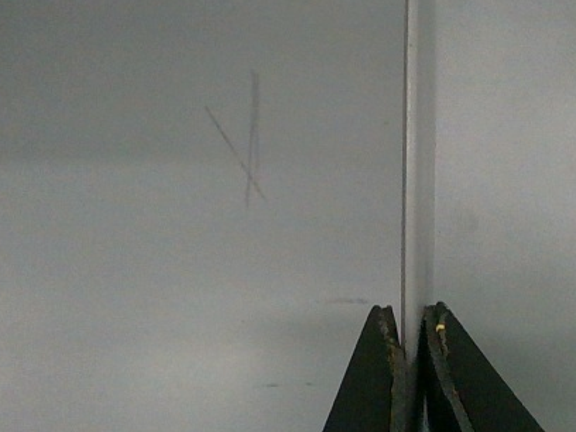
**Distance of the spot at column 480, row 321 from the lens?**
10.9 cm.

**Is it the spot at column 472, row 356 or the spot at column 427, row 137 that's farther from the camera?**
The spot at column 427, row 137.

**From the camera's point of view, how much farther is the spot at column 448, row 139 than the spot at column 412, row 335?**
2.2 cm.

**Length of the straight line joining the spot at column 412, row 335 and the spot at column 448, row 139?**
4.3 cm.

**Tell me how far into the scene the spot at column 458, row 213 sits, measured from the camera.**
11.1 cm.

